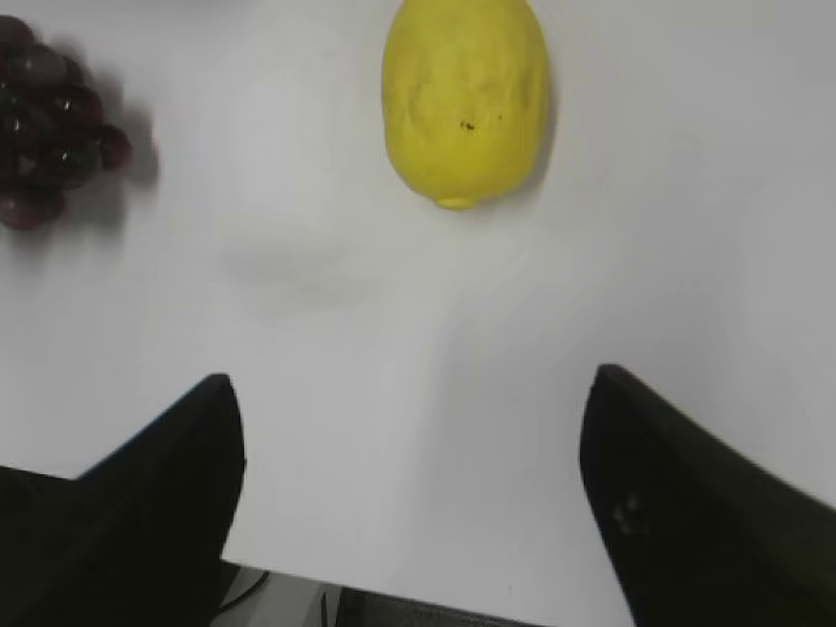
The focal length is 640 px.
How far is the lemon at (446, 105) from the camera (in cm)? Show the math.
Physical size ≈ 6.2 cm
Edge pixels: (384, 105), (550, 105)
Size in pixels = 550 - 384 = 166 px
Depth = focal length · physical size / size in pixels = 640 · 6.2 / 166 = 23.9 cm
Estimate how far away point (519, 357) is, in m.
0.299
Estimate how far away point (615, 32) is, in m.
0.276
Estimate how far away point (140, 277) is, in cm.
31.1
